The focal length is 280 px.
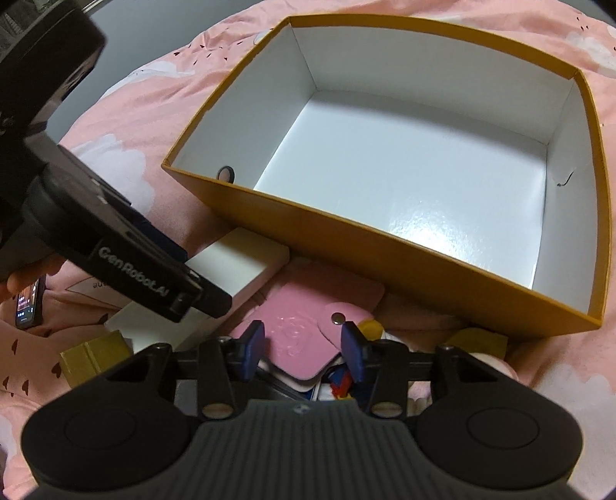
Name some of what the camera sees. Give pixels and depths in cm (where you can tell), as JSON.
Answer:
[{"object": "small gold box", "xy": [94, 356]}, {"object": "pink case", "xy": [304, 339], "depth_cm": 18.1}, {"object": "phone", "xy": [29, 308]}]

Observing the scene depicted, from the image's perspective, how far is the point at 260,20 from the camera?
432 millimetres

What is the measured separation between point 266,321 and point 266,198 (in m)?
0.088

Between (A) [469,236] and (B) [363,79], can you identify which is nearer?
(A) [469,236]

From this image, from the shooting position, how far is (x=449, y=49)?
0.184m

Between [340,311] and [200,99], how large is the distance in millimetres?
277

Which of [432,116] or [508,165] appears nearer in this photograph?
[508,165]

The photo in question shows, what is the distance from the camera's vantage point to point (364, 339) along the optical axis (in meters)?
0.113

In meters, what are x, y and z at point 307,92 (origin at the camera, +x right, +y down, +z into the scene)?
(0.005, -0.208, 0.317)

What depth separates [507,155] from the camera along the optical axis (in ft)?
0.737

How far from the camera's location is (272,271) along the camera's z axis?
23.8 centimetres

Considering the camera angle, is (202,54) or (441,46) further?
(202,54)

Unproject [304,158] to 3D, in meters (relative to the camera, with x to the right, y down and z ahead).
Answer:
(0.002, -0.108, 0.296)

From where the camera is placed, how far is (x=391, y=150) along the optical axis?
0.269 m

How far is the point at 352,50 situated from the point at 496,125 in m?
0.174

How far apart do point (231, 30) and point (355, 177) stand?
0.465 metres

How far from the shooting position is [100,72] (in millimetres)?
834

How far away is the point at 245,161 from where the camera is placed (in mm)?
275
